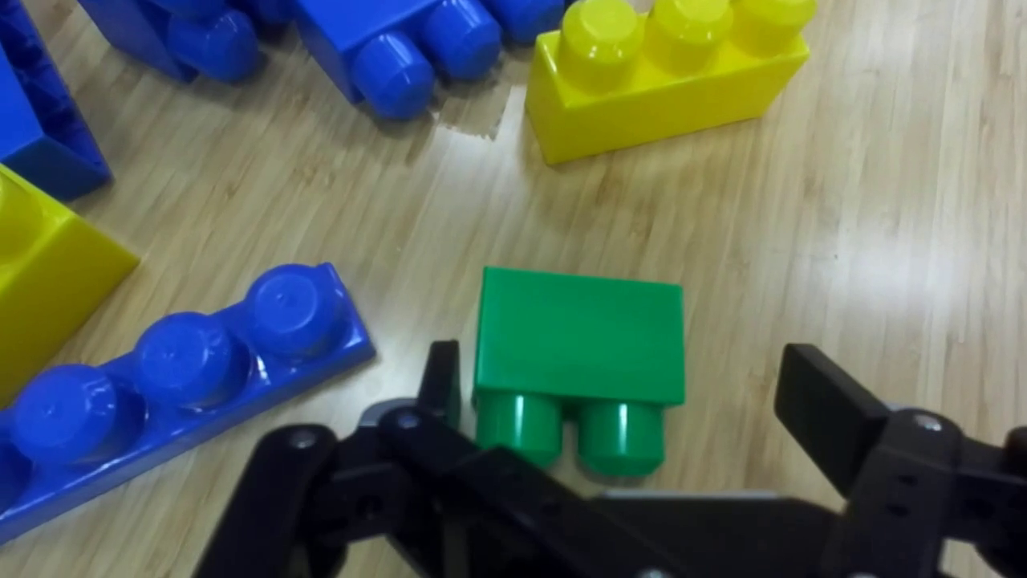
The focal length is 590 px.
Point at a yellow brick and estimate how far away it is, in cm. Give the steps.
Pixel: (666, 87)
Edges: (527, 92), (803, 28)
Apparent span = sqrt((803 - 527)^2 + (92 - 28)^2) = 283 px
True span: about 9.9 cm
Distance = focal length * true span / apparent span = 590 * 9.9 / 283 = 20.6 cm
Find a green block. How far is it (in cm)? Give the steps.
Pixel: (582, 337)
Edges: (476, 365), (685, 385)
Apparent span = sqrt((685 - 476)^2 + (385 - 365)^2) = 210 px
True span: about 6.1 cm
Distance = focal length * true span / apparent span = 590 * 6.1 / 210 = 17.1 cm
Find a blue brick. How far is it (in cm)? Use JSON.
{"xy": [188, 364], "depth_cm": 16.6}
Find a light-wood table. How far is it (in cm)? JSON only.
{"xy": [907, 185], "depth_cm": 23.9}
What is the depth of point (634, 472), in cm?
18.3
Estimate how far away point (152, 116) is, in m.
0.23
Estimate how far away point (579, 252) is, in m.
0.22
